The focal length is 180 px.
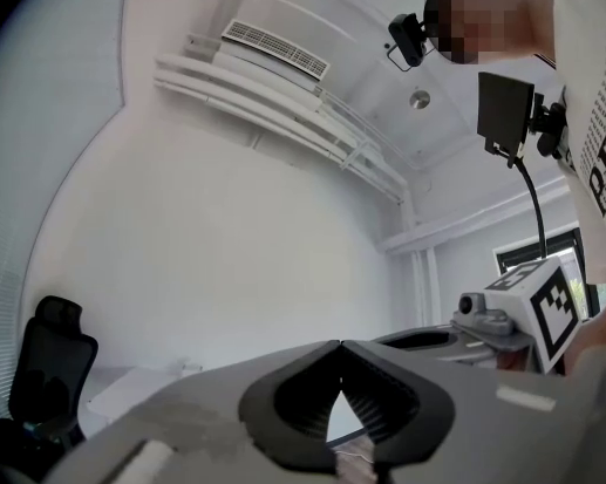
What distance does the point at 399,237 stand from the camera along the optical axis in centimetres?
174.9

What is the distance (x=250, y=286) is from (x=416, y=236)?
1.606 metres

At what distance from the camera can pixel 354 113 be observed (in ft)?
5.227

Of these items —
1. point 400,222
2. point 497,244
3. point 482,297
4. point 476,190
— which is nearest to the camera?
point 482,297

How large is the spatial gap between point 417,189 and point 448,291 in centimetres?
131.2

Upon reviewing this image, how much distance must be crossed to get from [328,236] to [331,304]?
657mm

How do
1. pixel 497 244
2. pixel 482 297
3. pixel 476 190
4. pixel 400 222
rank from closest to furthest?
pixel 482 297 < pixel 497 244 < pixel 476 190 < pixel 400 222

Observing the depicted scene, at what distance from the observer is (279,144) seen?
183.7cm

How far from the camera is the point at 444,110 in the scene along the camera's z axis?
1.372m

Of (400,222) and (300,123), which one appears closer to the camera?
(300,123)

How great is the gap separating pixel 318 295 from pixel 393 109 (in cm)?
221.6

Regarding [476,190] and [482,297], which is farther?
[476,190]

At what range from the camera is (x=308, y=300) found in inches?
56.45

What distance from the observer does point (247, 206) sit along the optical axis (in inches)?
57.70

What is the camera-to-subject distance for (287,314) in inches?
51.96

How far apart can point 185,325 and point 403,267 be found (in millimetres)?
2347

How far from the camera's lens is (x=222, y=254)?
126.4 cm

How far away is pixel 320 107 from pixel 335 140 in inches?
13.91

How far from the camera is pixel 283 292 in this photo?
1.367 m

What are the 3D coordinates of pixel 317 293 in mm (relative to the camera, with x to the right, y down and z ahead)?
(115, 446, 1484)

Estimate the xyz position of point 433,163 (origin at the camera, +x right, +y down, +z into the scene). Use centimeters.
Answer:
(166.1, -106.1, 182.1)

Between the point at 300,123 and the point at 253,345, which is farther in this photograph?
the point at 300,123

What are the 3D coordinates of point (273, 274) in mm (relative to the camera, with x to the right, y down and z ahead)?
(-232, 256, 1381)
